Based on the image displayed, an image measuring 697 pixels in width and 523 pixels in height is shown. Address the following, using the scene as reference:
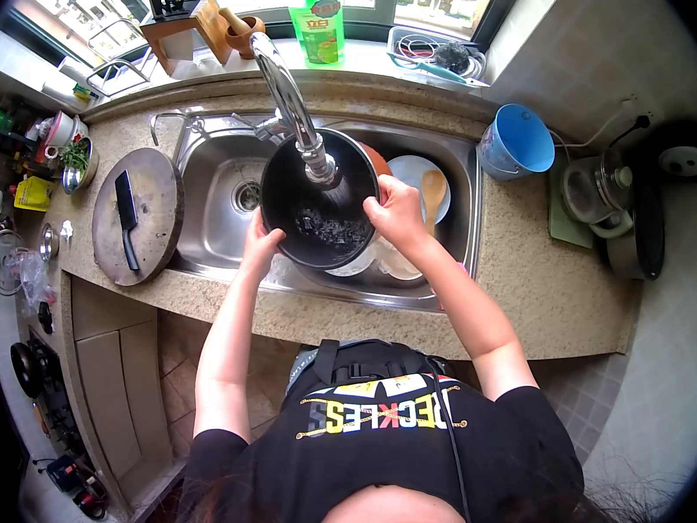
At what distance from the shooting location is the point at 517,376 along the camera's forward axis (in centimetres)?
26.1

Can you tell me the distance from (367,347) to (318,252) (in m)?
0.205

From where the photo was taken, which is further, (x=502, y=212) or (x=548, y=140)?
(x=502, y=212)

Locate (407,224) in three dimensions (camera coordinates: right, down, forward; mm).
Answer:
(77, -48, 344)

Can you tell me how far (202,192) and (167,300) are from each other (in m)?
0.355

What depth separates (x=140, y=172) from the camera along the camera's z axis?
1.721 feet

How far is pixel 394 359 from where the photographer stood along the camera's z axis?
399mm

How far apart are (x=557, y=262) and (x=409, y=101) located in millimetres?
563

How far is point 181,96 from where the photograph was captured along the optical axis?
538mm

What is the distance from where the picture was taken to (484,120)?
20.98 inches

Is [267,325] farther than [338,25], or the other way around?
[267,325]

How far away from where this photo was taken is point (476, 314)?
0.322 meters

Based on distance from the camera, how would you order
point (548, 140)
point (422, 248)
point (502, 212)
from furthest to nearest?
point (502, 212) > point (548, 140) > point (422, 248)

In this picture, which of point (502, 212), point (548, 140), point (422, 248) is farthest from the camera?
point (502, 212)

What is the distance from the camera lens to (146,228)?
52.1 cm

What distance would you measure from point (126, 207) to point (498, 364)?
856 mm

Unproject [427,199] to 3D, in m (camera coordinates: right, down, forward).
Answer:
(0.206, -0.160, 0.662)

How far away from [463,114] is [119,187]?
931 mm

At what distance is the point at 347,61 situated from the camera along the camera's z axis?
0.477 metres

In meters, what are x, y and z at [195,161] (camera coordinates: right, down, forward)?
(-0.482, -0.315, 0.705)

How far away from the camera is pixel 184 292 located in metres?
0.561

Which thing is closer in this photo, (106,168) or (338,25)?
(338,25)

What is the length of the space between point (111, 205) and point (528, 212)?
1.124m
